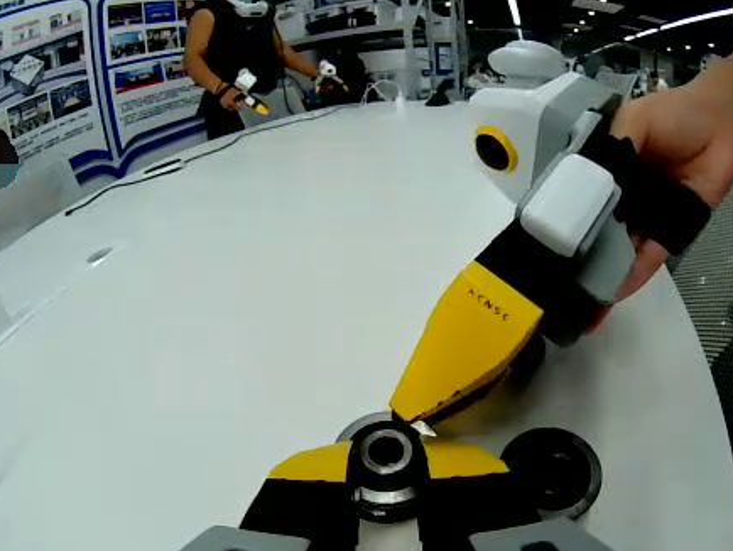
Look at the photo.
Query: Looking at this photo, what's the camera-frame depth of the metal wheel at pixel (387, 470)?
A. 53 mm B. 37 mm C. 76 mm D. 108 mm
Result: D
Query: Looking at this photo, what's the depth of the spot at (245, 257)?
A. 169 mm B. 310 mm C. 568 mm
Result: B
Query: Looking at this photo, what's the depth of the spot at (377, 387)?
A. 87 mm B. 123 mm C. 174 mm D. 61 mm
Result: C
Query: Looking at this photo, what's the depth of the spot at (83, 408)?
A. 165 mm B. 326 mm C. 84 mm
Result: A
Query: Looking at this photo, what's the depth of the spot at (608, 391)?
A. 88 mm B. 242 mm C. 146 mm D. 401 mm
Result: C
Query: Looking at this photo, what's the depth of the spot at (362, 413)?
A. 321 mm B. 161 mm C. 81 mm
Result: B
